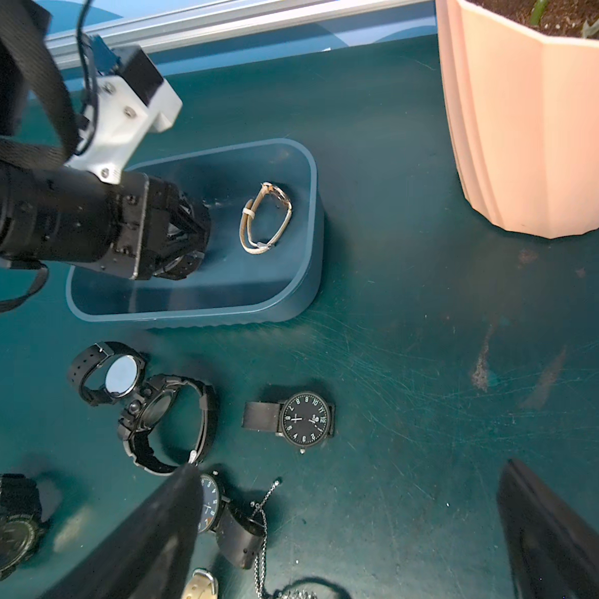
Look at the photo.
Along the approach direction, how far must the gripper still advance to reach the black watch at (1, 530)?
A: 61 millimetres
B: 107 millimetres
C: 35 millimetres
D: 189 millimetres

B

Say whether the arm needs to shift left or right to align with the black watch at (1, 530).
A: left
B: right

A

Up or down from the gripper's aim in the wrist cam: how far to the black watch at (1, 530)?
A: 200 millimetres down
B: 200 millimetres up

A

